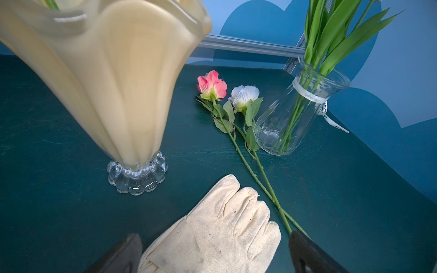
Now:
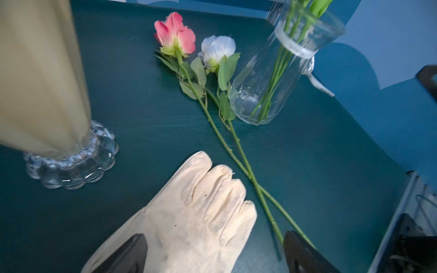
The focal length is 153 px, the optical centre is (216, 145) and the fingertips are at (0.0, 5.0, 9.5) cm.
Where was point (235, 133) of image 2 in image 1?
[259, 162]
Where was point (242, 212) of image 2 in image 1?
[267, 231]
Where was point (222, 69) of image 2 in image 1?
[248, 110]
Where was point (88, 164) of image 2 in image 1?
[148, 177]
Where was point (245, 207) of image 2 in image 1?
[270, 227]
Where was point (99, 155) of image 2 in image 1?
[156, 171]
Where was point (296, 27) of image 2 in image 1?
[309, 81]
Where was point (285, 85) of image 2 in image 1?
[302, 123]
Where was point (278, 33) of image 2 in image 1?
[295, 85]
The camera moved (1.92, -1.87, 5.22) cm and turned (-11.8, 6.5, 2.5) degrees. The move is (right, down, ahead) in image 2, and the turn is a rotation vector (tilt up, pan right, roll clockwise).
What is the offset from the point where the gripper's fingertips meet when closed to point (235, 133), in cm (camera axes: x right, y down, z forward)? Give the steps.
In image 1: (259, 162)
Lens distortion: small
Corrected for the turn = (259, 162) rotated by (11.8, -6.5, -2.5) degrees = (241, 129)
Parallax in x = 241 - 235 = 6 px, too small to triangulate
Depth: about 28.6 cm
Right of the camera: about 3.6 cm
Down from the camera: about -2.0 cm
From the fingertips = (right, down, depth) - fingertips = (3.6, -2.0, 28.6) - (0.0, 5.0, 9.5) = (3.6, -7.0, 19.1) cm
Is that point where the fingertips would close? no
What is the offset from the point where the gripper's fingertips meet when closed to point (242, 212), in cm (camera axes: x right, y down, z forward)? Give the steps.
In image 1: (267, 231)
Lens distortion: small, but non-square pixels can throw off triangulation
Depth: about 22.4 cm
Right of the camera: about 3.8 cm
Down from the camera: about 9.1 cm
From the fingertips = (right, down, depth) - fingertips = (3.8, 9.1, 22.4) - (0.0, 5.0, 9.5) = (3.8, 4.1, 12.9) cm
Is that point where the fingertips would close? no
